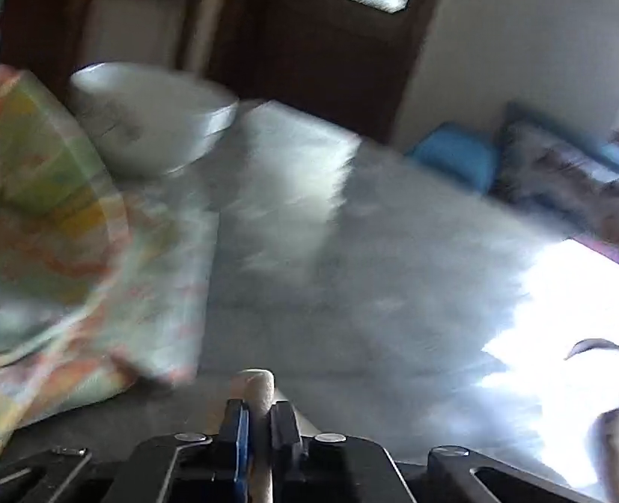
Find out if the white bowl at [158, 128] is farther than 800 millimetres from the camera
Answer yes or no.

no

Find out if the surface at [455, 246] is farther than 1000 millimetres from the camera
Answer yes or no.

no

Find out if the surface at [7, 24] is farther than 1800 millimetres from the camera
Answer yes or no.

yes

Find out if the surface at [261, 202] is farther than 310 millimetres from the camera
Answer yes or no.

yes

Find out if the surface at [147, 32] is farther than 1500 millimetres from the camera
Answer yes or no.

yes

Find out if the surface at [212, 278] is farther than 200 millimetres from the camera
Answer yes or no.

yes

